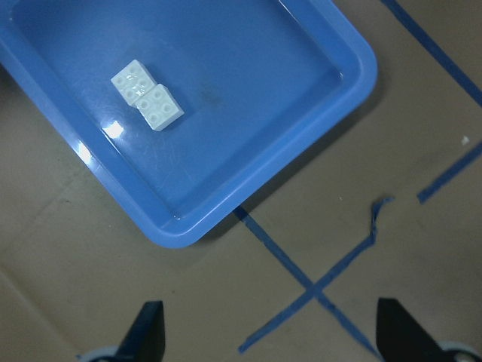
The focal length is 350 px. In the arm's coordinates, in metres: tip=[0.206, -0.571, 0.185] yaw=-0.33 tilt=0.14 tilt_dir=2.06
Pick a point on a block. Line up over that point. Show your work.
Block: pixel (158, 105)
Going straight down, the gripper lands at: (275, 239)
Error right in the image ≈ -0.108 m
Error up in the image ≈ 0.132 m
Image right, in the arm's axes = (cos(yaw), sin(yaw)) = (cos(-0.33), sin(-0.33)) = (0.946, -0.324)
Image up, in the arm's axes = (-sin(yaw), cos(yaw)) = (0.324, 0.946)
Move = error right × image right + error up × image up = -0.108 × (0.946, -0.324) + 0.132 × (0.324, 0.946) = (-0.059, 0.160) m
Goal = tip + move = (0.206, -0.571) + (-0.059, 0.160) = (0.147, -0.411) m
Length of the move = √((-0.059)² + 0.160²) = 0.171 m
Lined up before moving (within 0.02 m)? 0.171 ≥ 0.02, so no
